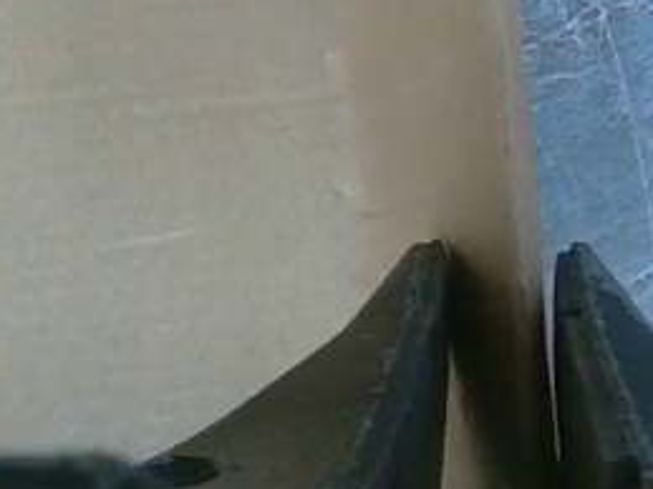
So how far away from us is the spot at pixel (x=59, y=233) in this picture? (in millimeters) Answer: 202 mm
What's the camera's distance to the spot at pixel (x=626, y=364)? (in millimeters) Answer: 97 mm
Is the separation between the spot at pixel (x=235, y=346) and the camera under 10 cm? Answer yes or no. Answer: No
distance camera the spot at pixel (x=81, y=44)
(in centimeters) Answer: 20.0 cm
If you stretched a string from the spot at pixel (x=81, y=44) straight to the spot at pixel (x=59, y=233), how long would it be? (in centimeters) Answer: 3.4 cm
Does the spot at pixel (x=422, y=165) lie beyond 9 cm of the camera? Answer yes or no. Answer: Yes
